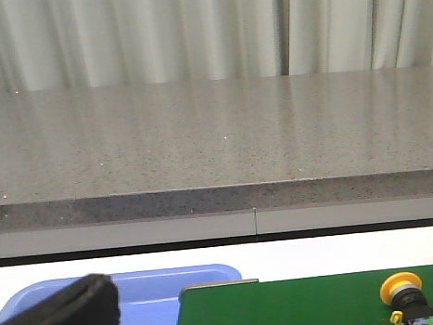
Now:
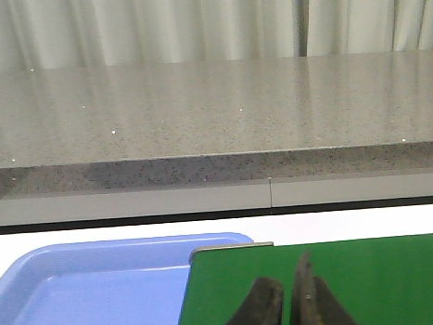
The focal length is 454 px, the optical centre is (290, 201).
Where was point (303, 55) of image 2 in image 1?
[285, 73]
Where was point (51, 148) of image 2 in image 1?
[41, 182]
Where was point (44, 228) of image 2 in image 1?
[36, 261]
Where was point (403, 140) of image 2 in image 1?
[380, 171]
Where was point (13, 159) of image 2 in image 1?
[4, 195]
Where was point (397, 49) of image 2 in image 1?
[376, 67]
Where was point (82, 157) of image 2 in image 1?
[72, 192]
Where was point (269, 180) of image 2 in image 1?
[254, 210]
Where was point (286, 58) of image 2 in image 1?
[268, 78]
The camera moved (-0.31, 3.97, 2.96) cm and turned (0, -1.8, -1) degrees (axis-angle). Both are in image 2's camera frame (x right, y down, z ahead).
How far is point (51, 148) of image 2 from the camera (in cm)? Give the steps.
Match in image 1: (41, 182)
Lens distortion: small
Without the rotation = (41, 182) rotated by (0, 1.8, 1) degrees = (60, 178)
Shift in y = 178 - 148 = 30 px
Pixels from centre = 178 - 201 = -23 px
Depth = (focal length * move down - pixels from centre * move ahead) / shift = (454 * 3.97 - (-23) * 2.96) / 30 = (1802.38 - (-68.08)) / 30 = 1870.46 / 30 = 62.3 cm
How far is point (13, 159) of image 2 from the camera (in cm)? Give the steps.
Match in image 1: (4, 195)
Lens distortion: small
Without the rotation = (4, 195) rotated by (0, 1.8, 1) degrees = (24, 190)
Shift in y = 190 - 159 = 31 px
Pixels from centre = 190 - 201 = -11 px
Depth = (focal length * move down - pixels from centre * move ahead) / shift = (454 * 3.97 - (-11) * 2.96) / 31 = (1802.38 - (-32.56)) / 31 = 1834.94 / 31 = 59.2 cm
